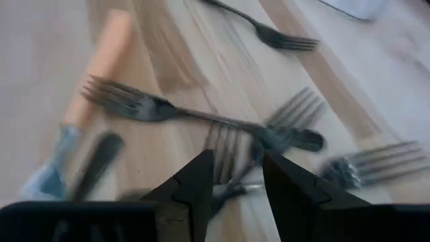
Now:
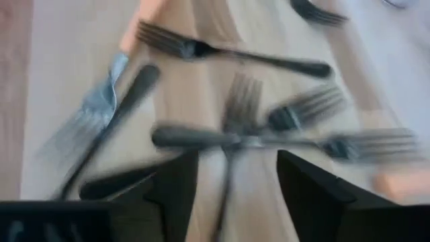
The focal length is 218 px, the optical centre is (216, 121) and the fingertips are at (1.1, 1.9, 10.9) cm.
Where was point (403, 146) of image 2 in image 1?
[412, 163]
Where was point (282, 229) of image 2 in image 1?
out of view
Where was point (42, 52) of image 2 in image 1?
out of view
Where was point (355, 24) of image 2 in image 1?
[328, 45]
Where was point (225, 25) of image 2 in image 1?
[188, 71]
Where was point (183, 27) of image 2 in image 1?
[142, 82]
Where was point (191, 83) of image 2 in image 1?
[158, 147]
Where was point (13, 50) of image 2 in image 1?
out of view
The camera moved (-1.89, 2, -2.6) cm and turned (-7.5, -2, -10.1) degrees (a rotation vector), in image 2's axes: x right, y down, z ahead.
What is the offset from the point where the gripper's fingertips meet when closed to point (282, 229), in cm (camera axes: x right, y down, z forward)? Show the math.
In image 1: out of view, so can't triangulate
Depth by eye ≈ 15.6 cm
Right of the camera = (x − centre x) × depth / focal length = (282 − 216) × 15.6 / 218 = 4.7 cm
Down from the camera = (y − centre y) × depth / focal length = (229 − 121) × 15.6 / 218 = 7.7 cm
From the fingertips = (right, down, depth) − fingertips = (4.7, 7.7, 15.6) − (1.1, 1.9, 10.9) = (3.6, 5.8, 4.7) cm
Would the fingertips close on that exact spot? no
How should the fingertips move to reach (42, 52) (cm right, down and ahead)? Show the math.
In image 1: out of view, so can't triangulate
Depth by eye ≈ 16.5 cm
Right of the camera ≈ -13.3 cm
Down from the camera ≈ -5.3 cm
From the fingertips = (right, down, depth) − fingertips = (-13.3, -5.3, 16.5) − (1.1, 1.9, 10.9) = (-14.4, -7.2, 5.6) cm
Would the fingertips close on that exact spot? no
